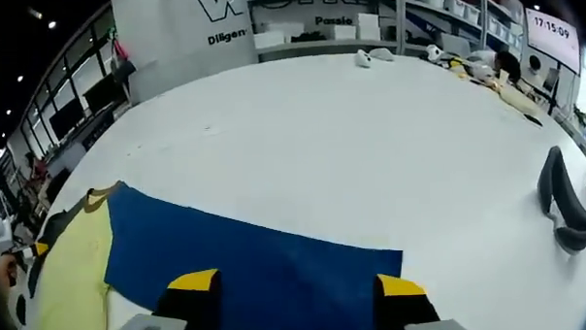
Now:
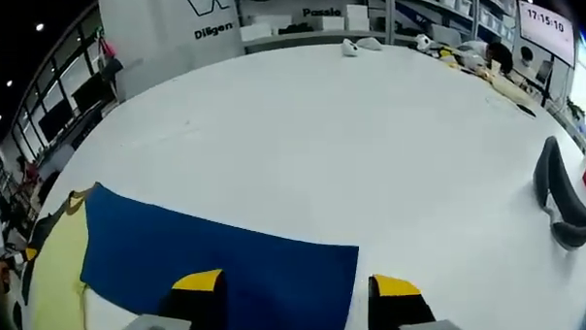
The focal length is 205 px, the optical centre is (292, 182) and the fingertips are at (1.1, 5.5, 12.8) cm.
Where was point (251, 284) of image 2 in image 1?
[277, 281]
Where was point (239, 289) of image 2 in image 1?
[257, 286]
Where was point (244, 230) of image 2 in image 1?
[270, 230]
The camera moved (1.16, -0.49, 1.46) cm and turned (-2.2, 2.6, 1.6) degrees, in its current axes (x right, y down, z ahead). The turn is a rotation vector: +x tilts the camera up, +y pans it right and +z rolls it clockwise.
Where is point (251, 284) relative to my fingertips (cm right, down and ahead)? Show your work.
In image 1: (277, 281)
Lens distortion: too large to triangulate
Depth by eye ≈ 14.0 cm
Right of the camera ≈ -3.1 cm
Down from the camera ≈ 7.8 cm
Offset = (right, down, depth) - fingertips = (-3.1, 7.8, 14.0) - (1.1, 5.5, 12.8) = (-4.2, 2.3, 1.2) cm
Between the fingers? no
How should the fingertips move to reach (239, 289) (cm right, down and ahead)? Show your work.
In image 1: (257, 286)
Lens distortion: too large to triangulate
Depth by eye ≈ 13.7 cm
Right of the camera ≈ -4.1 cm
Down from the camera ≈ 8.1 cm
Offset = (right, down, depth) - fingertips = (-4.1, 8.1, 13.7) - (1.1, 5.5, 12.8) = (-5.2, 2.6, 0.9) cm
Between the fingers? no
